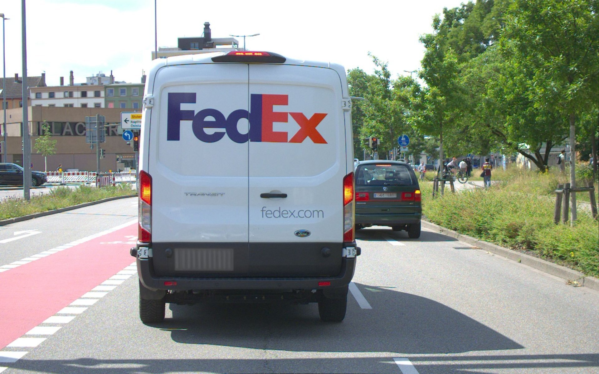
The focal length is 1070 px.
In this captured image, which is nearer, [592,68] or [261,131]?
[261,131]

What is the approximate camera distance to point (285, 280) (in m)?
9.19

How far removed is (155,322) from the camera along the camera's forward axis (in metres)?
9.42

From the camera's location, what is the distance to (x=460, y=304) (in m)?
12.1

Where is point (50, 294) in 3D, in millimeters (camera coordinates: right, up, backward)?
(-2936, -1312, -12682)

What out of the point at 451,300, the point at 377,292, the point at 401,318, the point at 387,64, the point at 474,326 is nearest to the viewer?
the point at 474,326

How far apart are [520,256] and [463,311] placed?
7.04m

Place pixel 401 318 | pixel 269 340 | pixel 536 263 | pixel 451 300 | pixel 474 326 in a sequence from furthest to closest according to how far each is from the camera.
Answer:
pixel 536 263
pixel 451 300
pixel 401 318
pixel 474 326
pixel 269 340

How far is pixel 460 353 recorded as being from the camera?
893 centimetres

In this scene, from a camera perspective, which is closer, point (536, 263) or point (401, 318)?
point (401, 318)

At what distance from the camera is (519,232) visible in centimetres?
1969

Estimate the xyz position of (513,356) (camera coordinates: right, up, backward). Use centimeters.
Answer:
(178, -141, -877)

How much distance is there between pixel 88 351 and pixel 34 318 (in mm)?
2163

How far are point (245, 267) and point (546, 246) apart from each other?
8.91 m

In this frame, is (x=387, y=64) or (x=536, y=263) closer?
(x=536, y=263)

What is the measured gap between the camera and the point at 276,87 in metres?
9.29

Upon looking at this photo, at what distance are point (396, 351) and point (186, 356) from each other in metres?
1.77

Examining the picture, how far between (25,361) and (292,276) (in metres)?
2.32

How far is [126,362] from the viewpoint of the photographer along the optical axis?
8.33 meters

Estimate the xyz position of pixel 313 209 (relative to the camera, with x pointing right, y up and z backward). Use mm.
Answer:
(139, -227, -9249)

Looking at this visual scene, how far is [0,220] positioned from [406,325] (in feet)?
60.3

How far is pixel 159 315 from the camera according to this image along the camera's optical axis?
9764 millimetres

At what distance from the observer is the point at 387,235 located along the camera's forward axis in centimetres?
2446
